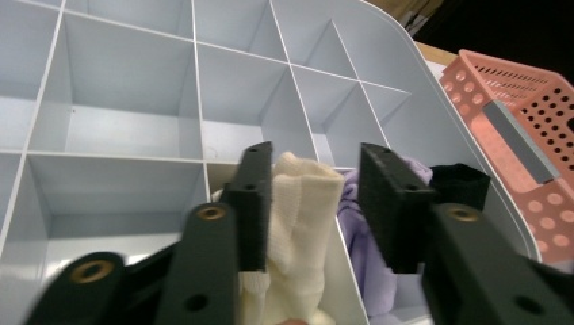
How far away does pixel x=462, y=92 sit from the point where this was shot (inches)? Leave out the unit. 11.4
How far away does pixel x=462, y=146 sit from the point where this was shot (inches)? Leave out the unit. 8.3
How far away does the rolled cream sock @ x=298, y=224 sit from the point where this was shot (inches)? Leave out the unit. 4.1
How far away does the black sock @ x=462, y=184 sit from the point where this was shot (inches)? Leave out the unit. 6.9
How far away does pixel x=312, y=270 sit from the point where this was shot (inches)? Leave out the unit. 4.1
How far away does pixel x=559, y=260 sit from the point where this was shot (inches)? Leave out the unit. 9.4
